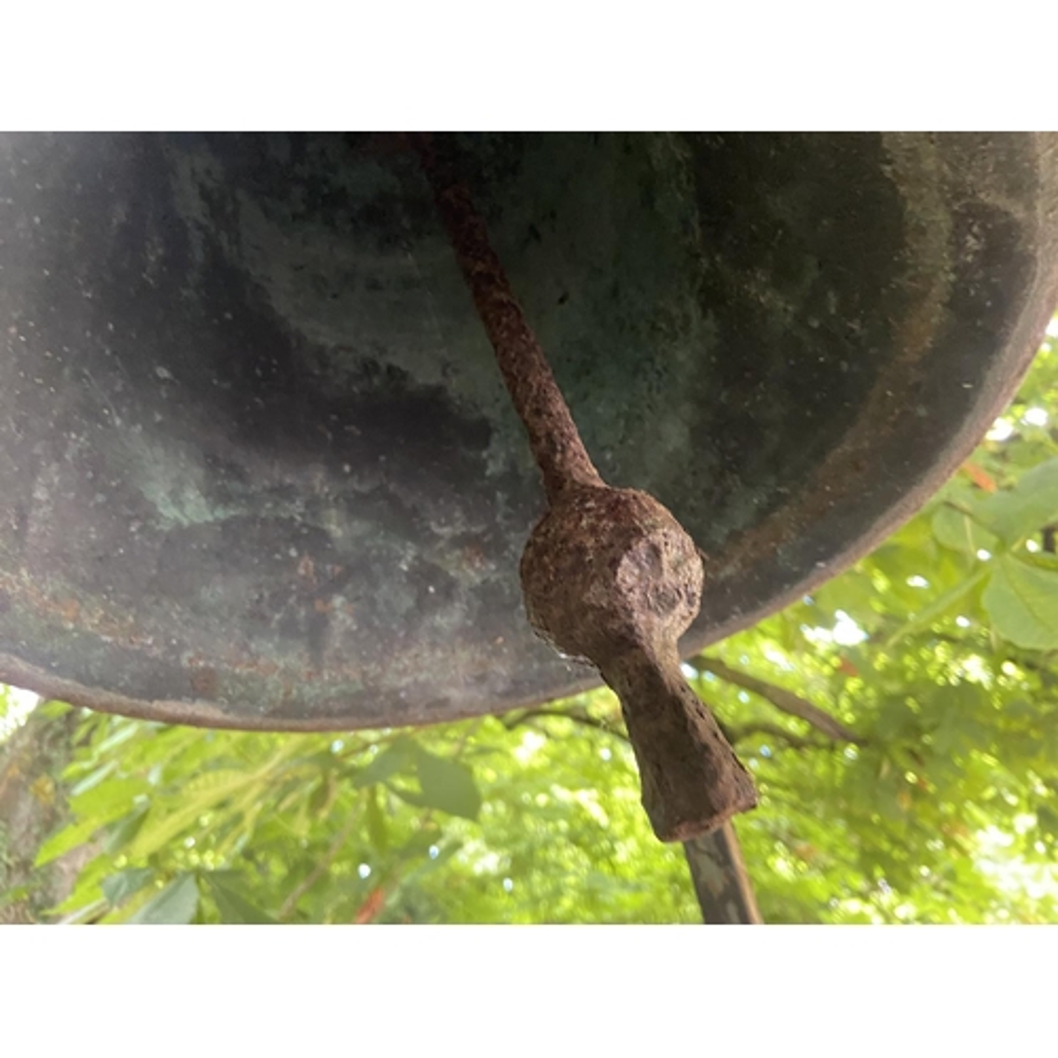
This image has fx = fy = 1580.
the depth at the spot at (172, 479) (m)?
~1.137 m

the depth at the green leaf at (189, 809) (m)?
~1.370 m

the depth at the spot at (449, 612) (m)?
~1.164 m

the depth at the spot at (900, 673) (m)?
~1.720 m

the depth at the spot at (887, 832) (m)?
~1.748 m

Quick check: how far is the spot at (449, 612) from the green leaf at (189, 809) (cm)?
~36.3 cm

